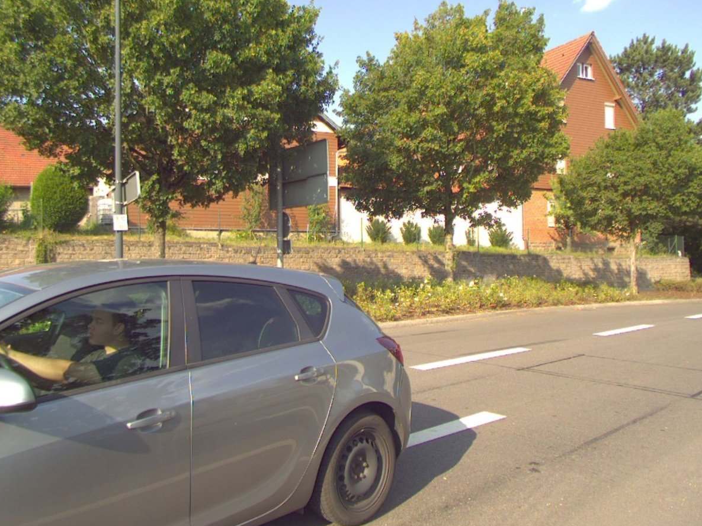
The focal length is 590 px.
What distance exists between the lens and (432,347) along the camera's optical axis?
10.1 m

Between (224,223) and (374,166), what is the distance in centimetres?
1115

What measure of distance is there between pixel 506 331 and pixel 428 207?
301 inches

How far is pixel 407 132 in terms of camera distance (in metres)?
16.2

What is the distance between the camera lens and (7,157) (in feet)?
116

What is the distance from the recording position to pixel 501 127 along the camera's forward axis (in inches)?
652

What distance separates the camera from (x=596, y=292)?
2175 cm

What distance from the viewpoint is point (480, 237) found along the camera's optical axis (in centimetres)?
3357

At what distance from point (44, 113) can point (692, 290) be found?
84.5 ft

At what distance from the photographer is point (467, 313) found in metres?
15.0

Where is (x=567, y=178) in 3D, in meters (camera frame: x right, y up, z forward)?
(8.76, 3.33, 25.20)

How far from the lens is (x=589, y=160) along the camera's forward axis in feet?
78.9

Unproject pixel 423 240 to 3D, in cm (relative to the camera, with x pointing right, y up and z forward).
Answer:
(374, 114, 3157)

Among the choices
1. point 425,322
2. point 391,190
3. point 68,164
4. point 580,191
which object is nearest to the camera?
point 68,164

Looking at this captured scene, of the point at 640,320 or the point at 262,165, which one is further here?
the point at 640,320

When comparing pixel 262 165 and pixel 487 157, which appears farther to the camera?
pixel 487 157

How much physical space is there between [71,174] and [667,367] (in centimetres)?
1128

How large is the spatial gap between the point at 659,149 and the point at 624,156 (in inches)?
43.0

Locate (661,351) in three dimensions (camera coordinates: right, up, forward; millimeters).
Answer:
(5023, -1382, 10314)

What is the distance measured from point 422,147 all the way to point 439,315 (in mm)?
4508

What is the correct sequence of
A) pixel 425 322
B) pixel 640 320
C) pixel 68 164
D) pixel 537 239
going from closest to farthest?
pixel 68 164 < pixel 425 322 < pixel 640 320 < pixel 537 239

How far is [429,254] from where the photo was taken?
27.4m
